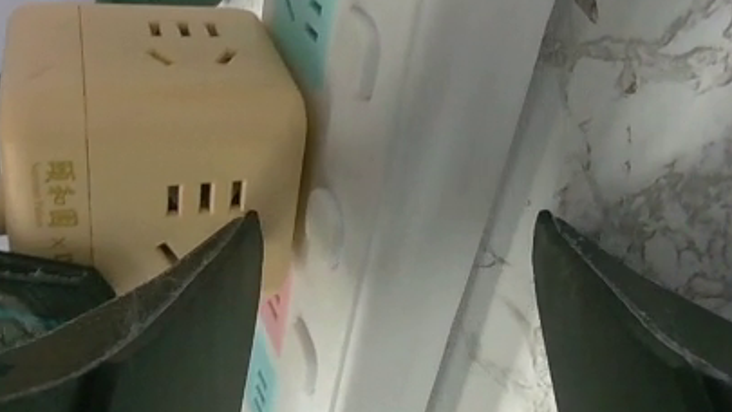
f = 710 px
Figure out the distance from the fingertips to the beige cube adapter at pixel column 150, row 121.
A. 54 millimetres
B. 26 millimetres
A
